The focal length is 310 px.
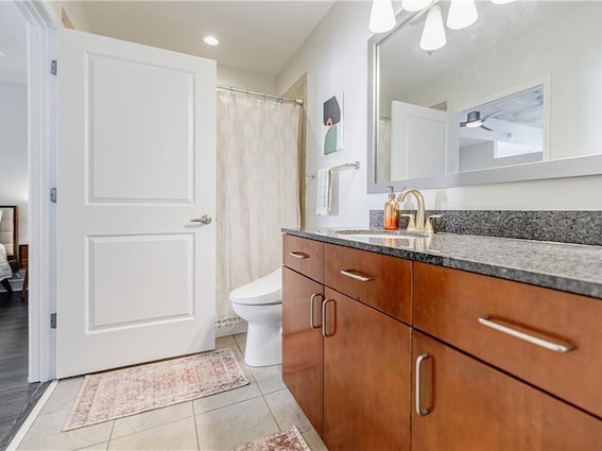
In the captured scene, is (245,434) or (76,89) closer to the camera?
(245,434)

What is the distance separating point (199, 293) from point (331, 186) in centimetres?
113

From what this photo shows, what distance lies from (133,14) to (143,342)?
228cm

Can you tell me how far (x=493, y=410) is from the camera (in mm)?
536

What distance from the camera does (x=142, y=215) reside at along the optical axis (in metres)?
1.92

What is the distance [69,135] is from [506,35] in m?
2.13

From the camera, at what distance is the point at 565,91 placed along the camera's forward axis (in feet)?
2.96

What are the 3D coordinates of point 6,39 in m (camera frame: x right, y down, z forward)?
(-2.58, -1.63, 2.86)

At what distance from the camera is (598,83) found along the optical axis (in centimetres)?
83

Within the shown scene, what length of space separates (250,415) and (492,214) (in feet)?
4.36

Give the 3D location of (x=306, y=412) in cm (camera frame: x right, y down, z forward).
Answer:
(2, 77, 128)

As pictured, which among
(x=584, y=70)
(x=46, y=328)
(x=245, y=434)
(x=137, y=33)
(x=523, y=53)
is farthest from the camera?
(x=137, y=33)

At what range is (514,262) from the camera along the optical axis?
54 centimetres

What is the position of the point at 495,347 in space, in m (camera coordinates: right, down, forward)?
(0.34, 0.21, 0.52)

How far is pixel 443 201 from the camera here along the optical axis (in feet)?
4.36

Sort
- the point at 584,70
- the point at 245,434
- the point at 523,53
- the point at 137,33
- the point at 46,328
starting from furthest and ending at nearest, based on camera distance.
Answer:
the point at 137,33 → the point at 46,328 → the point at 245,434 → the point at 523,53 → the point at 584,70

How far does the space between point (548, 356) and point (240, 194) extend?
6.92 feet

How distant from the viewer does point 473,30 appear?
1225 millimetres

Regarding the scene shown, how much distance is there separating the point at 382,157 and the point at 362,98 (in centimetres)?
42

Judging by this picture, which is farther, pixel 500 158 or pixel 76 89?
pixel 76 89

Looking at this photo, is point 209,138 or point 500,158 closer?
point 500,158

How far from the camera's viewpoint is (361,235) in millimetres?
1383

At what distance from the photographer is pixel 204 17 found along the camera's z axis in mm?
2319
